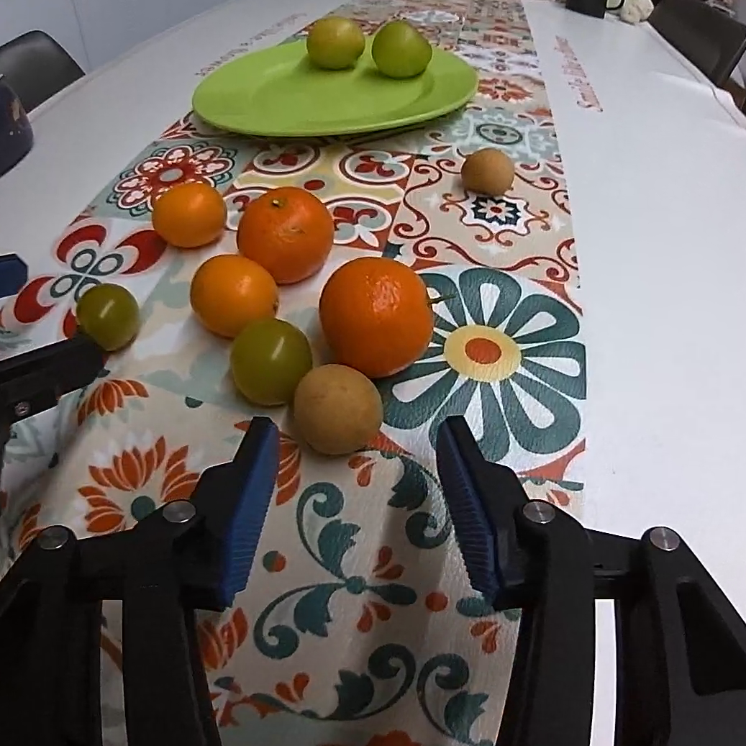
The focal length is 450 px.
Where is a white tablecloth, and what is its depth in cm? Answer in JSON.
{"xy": [711, 260], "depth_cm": 19.5}
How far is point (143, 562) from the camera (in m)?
0.06
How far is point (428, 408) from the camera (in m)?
0.15
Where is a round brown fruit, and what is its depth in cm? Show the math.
Pixel: (337, 408)
Endpoints: (291, 402), (383, 420)
Apparent span = √((383 - 291)² + (420 - 402)²) = 94 px
Actual span ≈ 2.9 cm
Depth = focal length × actual span / apparent span = 450 × 2.9 / 94 = 13.9 cm
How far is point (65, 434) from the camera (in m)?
0.14
